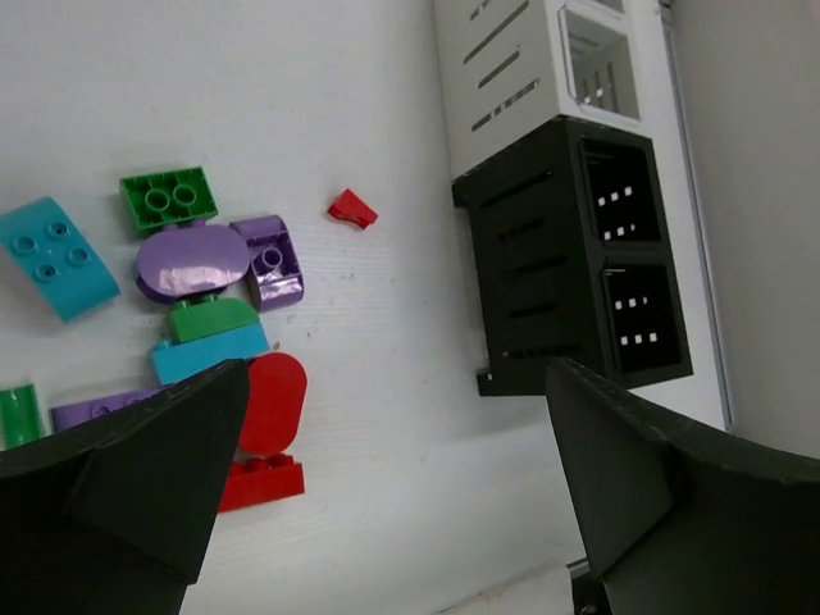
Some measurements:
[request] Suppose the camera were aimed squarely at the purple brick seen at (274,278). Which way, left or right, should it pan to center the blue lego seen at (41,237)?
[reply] left
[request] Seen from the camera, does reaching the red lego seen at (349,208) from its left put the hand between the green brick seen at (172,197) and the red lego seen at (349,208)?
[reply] yes
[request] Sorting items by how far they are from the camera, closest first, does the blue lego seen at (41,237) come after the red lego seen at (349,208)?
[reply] no
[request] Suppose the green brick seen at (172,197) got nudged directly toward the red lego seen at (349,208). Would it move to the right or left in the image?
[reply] right
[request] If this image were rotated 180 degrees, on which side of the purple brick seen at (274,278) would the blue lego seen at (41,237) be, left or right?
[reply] right
